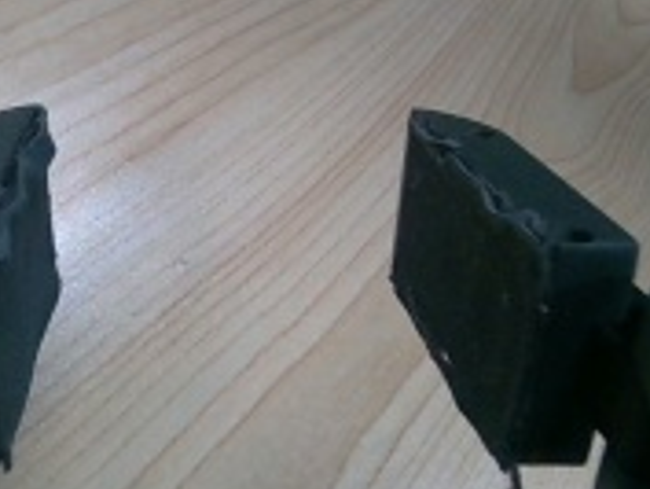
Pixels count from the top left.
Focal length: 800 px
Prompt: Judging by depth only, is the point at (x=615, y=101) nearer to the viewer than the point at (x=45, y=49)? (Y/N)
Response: N

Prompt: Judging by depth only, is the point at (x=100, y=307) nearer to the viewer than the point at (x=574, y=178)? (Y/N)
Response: Y

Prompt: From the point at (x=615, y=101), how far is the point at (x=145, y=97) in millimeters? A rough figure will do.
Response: 157 mm

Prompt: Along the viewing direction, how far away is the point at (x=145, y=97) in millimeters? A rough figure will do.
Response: 159 mm

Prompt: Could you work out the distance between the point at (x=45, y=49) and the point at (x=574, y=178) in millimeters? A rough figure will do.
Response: 143 mm

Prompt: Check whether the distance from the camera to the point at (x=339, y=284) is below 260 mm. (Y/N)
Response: Y

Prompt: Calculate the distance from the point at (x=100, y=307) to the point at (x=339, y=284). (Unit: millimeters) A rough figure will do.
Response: 51 mm

